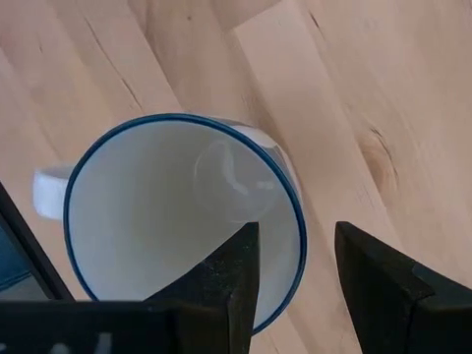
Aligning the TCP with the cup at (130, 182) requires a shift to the left.
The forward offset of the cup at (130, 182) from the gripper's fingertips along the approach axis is 1.1 inches.
